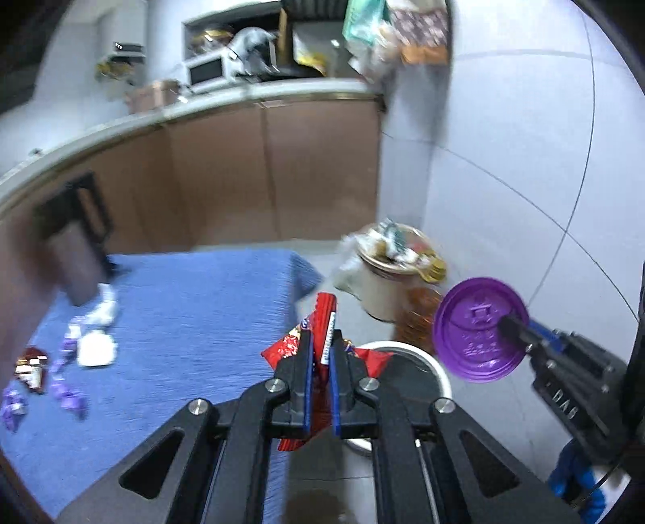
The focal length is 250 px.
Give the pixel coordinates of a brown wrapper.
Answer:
(30,365)

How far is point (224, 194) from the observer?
1014mm

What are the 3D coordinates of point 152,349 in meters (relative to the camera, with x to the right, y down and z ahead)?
(-0.234, 0.110, 0.278)

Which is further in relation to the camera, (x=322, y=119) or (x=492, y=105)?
(x=322, y=119)

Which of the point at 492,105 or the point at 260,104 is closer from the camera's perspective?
the point at 492,105

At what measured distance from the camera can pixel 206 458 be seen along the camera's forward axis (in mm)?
47

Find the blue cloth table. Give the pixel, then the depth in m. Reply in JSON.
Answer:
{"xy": [194, 315], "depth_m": 0.330}

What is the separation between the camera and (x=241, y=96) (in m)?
0.74

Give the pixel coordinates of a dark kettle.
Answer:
(77, 250)

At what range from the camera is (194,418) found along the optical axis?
54 mm

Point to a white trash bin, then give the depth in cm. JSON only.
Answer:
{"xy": [423, 359], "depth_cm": 47.9}

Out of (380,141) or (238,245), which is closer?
(380,141)

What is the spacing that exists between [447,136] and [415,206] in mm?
312

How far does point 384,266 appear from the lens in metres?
0.70

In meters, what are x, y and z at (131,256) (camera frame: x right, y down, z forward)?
(-0.447, -0.034, 0.466)

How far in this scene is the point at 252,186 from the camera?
99.7cm

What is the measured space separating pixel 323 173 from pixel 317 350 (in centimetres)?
96.1

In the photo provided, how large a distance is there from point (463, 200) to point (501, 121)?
26.4 cm

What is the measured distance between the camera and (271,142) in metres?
0.88

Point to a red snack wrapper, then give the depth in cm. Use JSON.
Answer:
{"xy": [325, 310], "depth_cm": 11.9}

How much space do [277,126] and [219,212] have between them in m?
0.48

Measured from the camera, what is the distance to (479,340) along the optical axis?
0.17m
